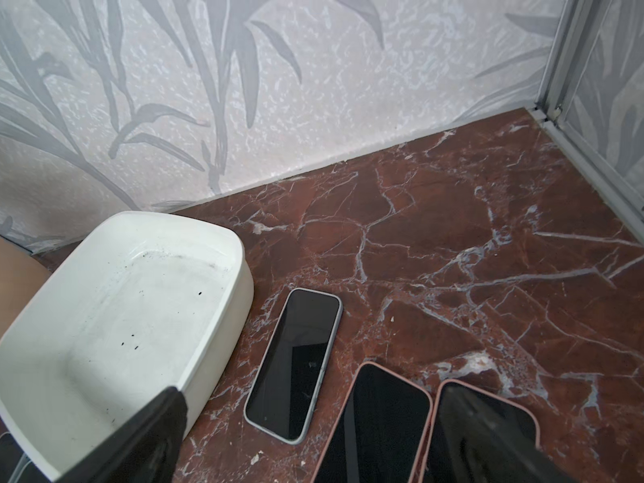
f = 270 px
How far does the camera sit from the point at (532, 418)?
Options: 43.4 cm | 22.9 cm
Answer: 22.9 cm
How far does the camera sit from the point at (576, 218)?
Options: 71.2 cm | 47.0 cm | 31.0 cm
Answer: 31.0 cm
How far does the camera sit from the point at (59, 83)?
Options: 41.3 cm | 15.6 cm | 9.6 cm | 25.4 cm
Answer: 41.3 cm
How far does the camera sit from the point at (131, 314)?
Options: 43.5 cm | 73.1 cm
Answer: 43.5 cm
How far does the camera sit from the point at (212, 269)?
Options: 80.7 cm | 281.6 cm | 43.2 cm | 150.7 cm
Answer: 43.2 cm
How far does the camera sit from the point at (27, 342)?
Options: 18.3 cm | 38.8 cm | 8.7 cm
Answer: 38.8 cm
